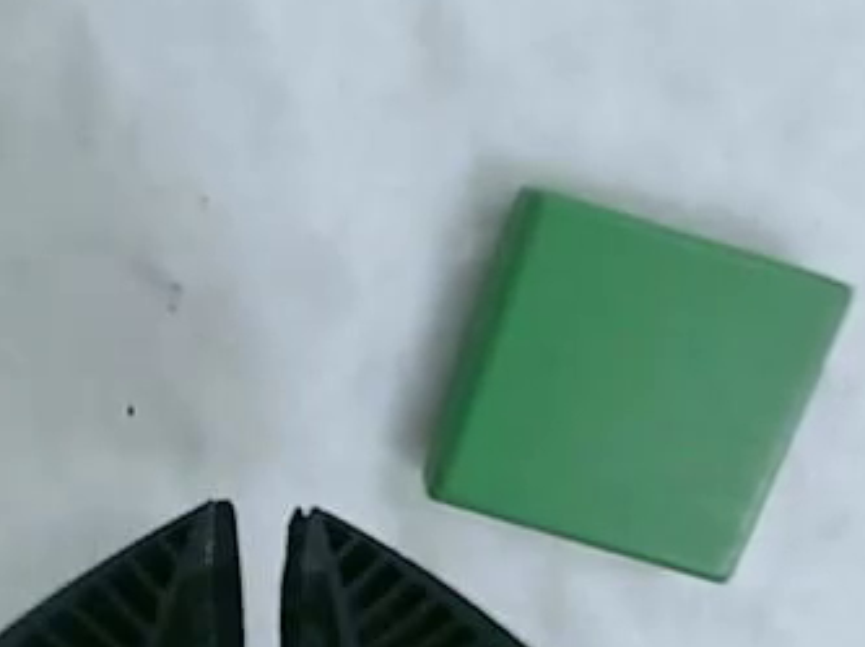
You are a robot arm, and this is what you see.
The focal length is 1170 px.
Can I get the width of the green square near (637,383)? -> 3.7 centimetres
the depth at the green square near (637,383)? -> 12.6 centimetres
